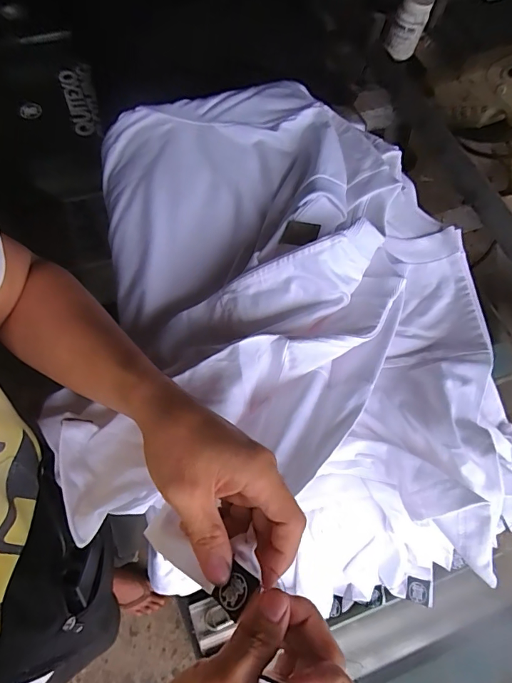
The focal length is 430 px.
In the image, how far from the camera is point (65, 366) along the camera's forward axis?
345 millimetres

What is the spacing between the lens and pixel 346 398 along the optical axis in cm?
38.3

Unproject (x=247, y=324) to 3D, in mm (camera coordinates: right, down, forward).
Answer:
(-11, -15, 449)

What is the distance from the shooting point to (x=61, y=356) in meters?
0.342

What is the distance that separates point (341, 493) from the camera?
1.419 ft

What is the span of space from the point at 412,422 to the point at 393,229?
24.7cm

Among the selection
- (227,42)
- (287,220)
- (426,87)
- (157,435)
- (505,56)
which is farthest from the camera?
(227,42)

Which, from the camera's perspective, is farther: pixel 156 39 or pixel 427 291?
pixel 156 39

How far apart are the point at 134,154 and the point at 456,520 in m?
0.558

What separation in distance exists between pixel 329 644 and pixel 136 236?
1.535 feet

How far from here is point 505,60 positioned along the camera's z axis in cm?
77.6

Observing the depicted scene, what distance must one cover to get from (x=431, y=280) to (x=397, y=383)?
0.481 feet

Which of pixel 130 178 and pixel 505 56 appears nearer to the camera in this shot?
pixel 130 178

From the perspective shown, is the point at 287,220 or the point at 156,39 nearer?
the point at 287,220

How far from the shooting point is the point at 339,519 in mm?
445

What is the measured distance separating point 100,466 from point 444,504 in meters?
0.289

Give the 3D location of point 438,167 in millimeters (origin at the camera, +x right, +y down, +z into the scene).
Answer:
(364, -347, 965)

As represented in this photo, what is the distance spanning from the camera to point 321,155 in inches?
21.52

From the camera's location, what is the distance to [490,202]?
815 millimetres

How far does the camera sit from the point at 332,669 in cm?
20.3

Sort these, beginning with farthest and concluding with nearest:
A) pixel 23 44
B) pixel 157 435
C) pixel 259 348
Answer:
1. pixel 23 44
2. pixel 259 348
3. pixel 157 435

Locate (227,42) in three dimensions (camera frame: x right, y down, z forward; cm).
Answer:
(-8.6, -80.5, 125.9)

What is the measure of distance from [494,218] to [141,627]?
132.3 cm
